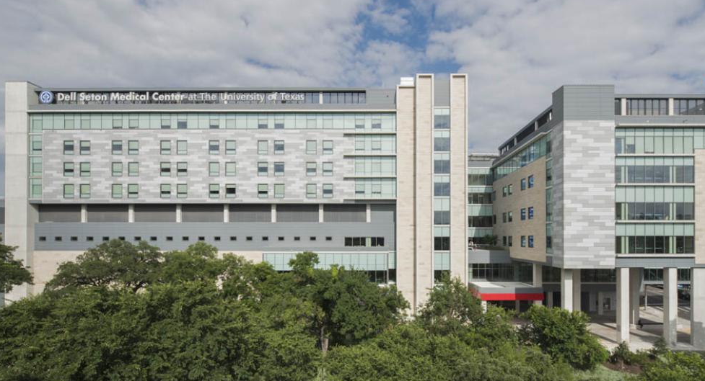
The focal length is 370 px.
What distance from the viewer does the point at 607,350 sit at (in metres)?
40.3

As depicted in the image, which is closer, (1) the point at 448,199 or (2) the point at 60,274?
(2) the point at 60,274

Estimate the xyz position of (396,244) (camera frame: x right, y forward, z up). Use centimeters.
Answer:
(717, 5842, -853)

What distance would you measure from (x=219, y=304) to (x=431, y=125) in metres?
41.4

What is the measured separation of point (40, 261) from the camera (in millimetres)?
62998

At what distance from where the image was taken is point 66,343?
23.0 m

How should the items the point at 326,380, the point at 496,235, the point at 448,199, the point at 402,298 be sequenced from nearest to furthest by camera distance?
the point at 326,380 → the point at 402,298 → the point at 448,199 → the point at 496,235

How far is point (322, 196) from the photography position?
6156cm

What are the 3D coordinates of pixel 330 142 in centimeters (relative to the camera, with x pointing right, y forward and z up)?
(-341, 6134, 799)

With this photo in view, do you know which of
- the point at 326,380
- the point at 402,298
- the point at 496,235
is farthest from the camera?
the point at 496,235

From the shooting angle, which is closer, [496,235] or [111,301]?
[111,301]

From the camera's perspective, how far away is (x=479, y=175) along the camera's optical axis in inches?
2889

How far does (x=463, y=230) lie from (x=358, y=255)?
17143mm

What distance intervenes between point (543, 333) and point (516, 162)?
3324cm

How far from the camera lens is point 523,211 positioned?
58.1 meters

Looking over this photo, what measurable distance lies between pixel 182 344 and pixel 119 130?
5091cm

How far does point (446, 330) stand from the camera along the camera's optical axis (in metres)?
35.5

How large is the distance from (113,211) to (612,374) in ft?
243

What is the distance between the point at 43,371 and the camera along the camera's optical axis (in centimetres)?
2223

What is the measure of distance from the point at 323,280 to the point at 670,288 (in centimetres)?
4498

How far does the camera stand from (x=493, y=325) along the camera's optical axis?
34.9 meters

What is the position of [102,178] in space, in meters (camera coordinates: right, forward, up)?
(-40.30, 62.72, 2.11)

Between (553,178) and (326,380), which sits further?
(553,178)
